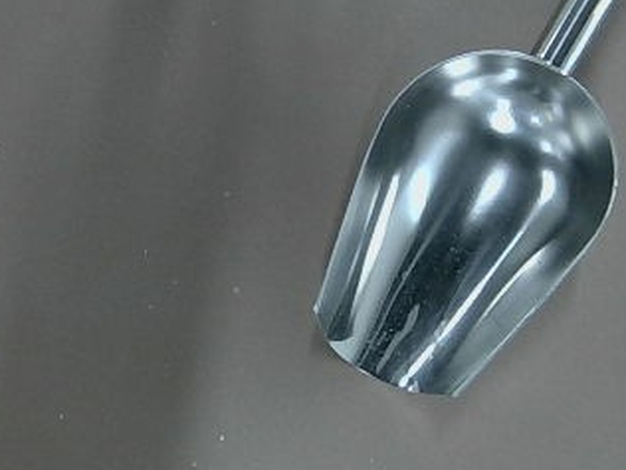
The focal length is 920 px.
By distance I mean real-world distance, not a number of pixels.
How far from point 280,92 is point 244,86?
0.016m

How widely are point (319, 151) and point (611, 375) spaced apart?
0.519 feet

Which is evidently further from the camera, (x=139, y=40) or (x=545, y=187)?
(x=139, y=40)

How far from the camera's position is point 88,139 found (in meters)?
0.403

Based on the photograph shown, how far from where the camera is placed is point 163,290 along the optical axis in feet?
1.310

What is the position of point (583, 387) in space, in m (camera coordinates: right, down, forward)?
(0.116, 0.065, 0.398)

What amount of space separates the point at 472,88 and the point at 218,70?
0.113 meters

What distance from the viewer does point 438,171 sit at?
37.3cm

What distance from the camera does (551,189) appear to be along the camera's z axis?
0.372 m

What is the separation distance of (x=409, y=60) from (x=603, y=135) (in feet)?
0.295

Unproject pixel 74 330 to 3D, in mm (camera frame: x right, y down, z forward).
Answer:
(-104, 41, 398)

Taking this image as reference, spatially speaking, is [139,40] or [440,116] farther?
[139,40]

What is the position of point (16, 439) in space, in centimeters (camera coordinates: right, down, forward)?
(-12.7, 8.8, 39.5)

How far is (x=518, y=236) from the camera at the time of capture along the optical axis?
1.230 feet

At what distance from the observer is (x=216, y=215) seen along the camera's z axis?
401 millimetres

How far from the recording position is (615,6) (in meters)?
0.407

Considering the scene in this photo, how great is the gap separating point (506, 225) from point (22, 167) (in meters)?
0.210

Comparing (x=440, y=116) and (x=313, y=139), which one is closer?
(x=440, y=116)

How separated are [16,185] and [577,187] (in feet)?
0.786

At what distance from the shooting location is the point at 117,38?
0.405 meters

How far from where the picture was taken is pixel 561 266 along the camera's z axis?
1.252ft
